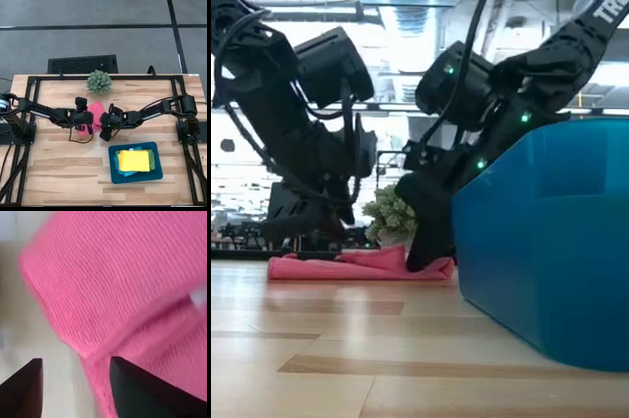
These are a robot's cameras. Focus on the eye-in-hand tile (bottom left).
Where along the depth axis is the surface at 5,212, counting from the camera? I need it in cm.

21.0 centimeters

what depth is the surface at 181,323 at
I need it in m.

0.129 meters

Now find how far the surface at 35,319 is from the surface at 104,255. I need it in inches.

3.3 inches

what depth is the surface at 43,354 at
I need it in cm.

19.1 centimeters

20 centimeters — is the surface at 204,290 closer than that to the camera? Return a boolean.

true

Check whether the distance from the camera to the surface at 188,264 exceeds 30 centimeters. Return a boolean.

false

